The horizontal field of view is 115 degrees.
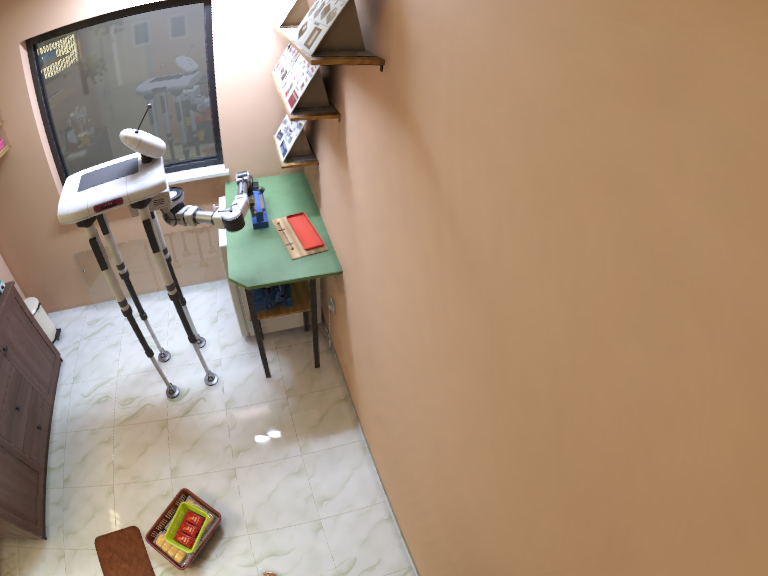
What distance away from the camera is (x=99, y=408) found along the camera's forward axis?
1.982 meters

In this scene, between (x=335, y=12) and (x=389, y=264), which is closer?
(x=335, y=12)

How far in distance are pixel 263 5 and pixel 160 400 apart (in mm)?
2496

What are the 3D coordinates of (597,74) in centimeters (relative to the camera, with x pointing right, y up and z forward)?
(26.0, 26.0, 36.6)

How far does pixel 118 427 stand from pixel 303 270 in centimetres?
162.8

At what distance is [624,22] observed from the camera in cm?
30.1

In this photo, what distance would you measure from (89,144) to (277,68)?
290.9 cm

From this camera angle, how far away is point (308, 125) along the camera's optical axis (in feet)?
7.138

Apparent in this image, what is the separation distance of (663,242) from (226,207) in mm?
2285

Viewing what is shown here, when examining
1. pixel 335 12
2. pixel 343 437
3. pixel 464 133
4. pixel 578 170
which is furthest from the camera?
pixel 343 437

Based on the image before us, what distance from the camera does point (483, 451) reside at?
810 mm

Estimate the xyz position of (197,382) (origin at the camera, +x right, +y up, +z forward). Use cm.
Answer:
(-122.8, -62.2, 226.7)

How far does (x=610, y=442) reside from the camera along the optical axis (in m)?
0.446

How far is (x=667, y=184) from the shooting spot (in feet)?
1.050

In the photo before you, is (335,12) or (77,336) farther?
(77,336)

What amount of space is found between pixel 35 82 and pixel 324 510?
3097mm

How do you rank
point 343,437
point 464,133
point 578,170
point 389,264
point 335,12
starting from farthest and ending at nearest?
point 343,437
point 389,264
point 335,12
point 464,133
point 578,170

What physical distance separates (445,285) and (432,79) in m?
0.465

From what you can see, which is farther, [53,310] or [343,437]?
[53,310]

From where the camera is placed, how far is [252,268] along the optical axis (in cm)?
182.0

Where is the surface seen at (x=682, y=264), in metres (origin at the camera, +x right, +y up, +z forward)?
(0.317, 0.025, 0.321)

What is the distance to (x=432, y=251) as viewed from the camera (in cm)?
90.4

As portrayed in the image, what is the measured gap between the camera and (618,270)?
0.411m
